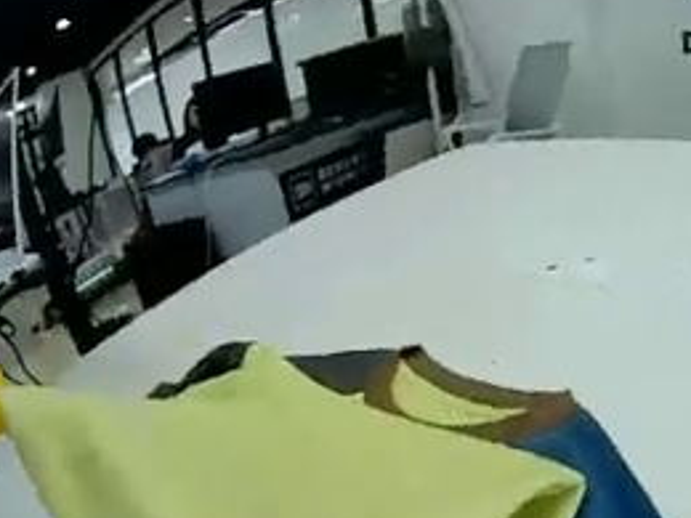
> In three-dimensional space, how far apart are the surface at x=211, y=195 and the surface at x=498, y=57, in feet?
Approximately 4.6 feet.
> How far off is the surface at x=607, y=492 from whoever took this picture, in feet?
Approximately 0.6 feet.
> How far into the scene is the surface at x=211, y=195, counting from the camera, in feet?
Approximately 8.2 feet.
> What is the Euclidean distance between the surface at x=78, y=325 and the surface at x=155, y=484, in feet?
Approximately 2.5 feet.
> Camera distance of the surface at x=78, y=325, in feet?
Approximately 2.8 feet.
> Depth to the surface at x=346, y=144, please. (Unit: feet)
Approximately 8.0 feet.
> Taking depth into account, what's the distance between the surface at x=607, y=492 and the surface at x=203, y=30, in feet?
Approximately 17.5 feet.
